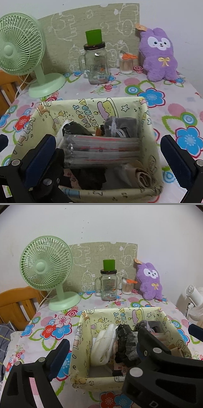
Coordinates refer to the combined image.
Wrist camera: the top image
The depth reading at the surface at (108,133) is 186 mm.
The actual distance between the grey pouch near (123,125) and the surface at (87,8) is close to 460 mm.
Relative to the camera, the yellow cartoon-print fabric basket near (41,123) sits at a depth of 213 mm.
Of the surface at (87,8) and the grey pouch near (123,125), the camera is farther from the surface at (87,8).
